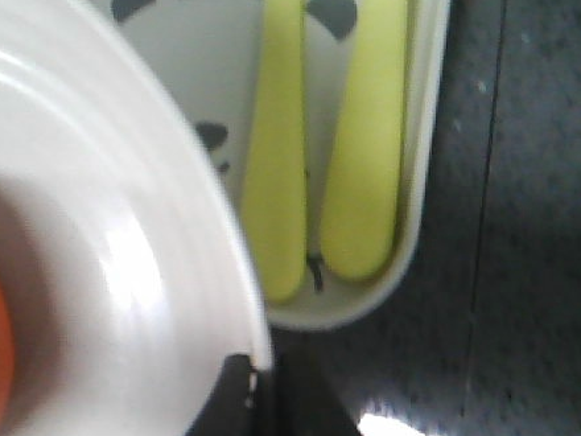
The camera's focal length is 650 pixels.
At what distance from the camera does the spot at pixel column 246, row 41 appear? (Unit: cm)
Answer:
21.8 centimeters
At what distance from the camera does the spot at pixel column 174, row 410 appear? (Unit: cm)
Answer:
13.6 centimeters
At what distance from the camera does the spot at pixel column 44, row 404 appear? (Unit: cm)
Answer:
14.4 centimeters
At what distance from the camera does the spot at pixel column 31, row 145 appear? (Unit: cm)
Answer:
13.8 centimeters
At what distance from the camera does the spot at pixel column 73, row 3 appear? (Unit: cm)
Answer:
12.1 centimeters
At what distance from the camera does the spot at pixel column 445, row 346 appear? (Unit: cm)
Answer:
20.0 centimeters
